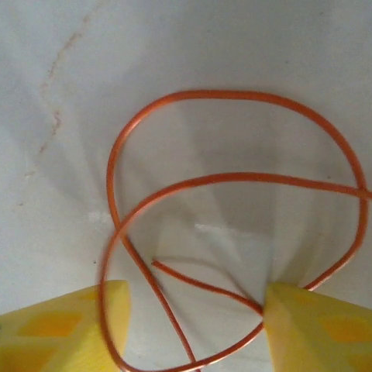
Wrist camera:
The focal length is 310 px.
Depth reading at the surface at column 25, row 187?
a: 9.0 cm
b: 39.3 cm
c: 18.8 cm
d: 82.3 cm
a

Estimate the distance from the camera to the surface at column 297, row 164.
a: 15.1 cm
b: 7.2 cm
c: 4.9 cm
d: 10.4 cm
b

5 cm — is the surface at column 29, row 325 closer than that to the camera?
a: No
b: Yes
a

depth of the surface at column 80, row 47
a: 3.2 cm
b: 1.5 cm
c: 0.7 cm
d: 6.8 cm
d

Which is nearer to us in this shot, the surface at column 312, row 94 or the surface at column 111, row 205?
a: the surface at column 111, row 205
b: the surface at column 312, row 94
b

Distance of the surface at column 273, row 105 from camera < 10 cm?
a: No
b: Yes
b

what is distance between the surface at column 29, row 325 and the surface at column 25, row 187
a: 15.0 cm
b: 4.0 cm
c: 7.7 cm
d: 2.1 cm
b

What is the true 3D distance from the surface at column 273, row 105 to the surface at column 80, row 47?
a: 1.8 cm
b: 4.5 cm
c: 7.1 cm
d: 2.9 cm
b

